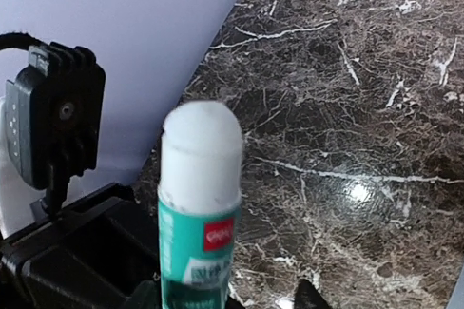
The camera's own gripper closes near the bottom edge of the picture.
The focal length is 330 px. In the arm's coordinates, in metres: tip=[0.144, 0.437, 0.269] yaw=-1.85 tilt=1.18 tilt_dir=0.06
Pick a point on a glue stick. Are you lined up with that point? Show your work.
Glue stick: pixel (202, 141)
Where the gripper would land if lowered vertically: (225, 295)
Gap right in the picture ≈ 0.021 m (as if seen from straight overhead; perspective puts the point's pixel left of the landing spot)
Gap up in the picture ≈ 0.031 m
Picture right, in the arm's axes = (cos(yaw), sin(yaw)) = (cos(-1.85), sin(-1.85)) = (-0.276, -0.961)
Picture up, in the arm's axes = (-sin(yaw), cos(yaw)) = (0.961, -0.276)
Move = gap right · picture right + gap up · picture up = 0.021 · (-0.276, -0.961) + 0.031 · (0.961, -0.276) = (0.024, -0.029) m
Target = tip + move = (0.144, 0.437) + (0.024, -0.029) = (0.168, 0.408) m
Distance to move = √(0.024² + (-0.029)²) = 0.038 m
Lined up (within 0.02 m)? 0.038 ≥ 0.02, so no
